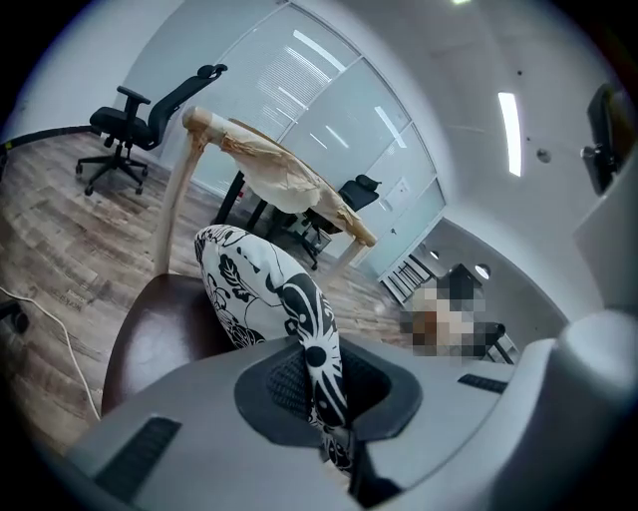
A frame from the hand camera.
The point at (386, 304) has a depth from the camera of 2.38 m.
Between the point at (428, 210) and the point at (255, 200), the one that lies farther from the camera is the point at (428, 210).
A straight line from the point at (389, 231) to the point at (386, 304) would be 1.32 m long.
Looking through the camera, the point at (432, 156) is about 1.91 m away.
The range from the camera to the point at (407, 197) is 2.28 m.
The camera sees the point at (389, 231) at a depth of 2.61 m.
The camera sees the point at (248, 167) at a depth of 0.20 m.
